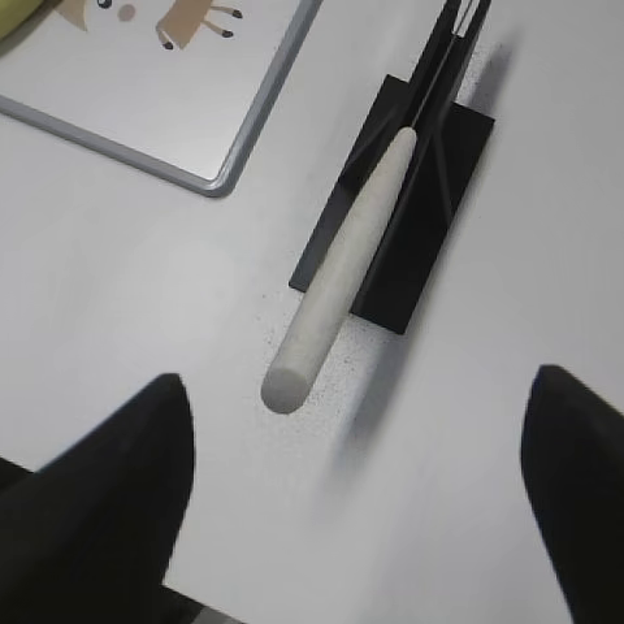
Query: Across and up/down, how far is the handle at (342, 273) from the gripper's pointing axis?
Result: left by 6 millimetres, then down by 25 millimetres
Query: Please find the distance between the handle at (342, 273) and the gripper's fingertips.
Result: about 134 millimetres
